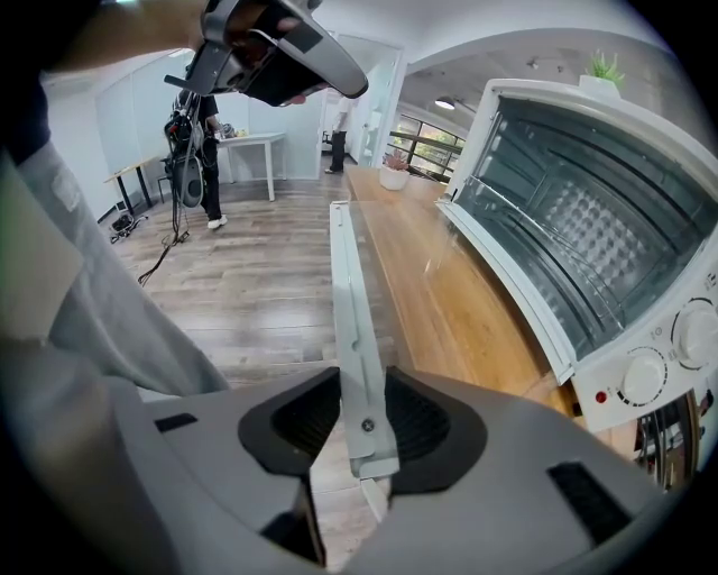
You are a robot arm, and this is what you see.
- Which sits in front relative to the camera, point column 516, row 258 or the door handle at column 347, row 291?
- The closer one is the door handle at column 347, row 291.
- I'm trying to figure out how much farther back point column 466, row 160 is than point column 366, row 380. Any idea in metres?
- Point column 466, row 160 sits 0.117 m further back.
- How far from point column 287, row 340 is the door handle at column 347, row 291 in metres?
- Around 0.827 m.
